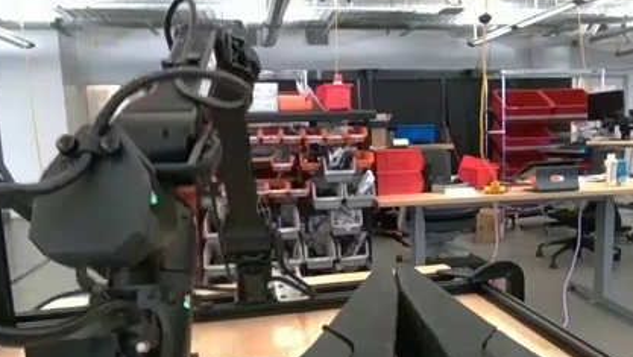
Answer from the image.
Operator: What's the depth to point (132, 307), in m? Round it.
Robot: 0.31 metres
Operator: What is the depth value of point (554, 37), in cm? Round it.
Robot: 556 centimetres
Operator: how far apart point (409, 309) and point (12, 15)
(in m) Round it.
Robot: 6.14 metres
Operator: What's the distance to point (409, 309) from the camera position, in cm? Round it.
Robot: 8 centimetres
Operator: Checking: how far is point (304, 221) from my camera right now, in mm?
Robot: 2570 millimetres
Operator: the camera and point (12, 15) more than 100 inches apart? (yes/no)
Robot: yes
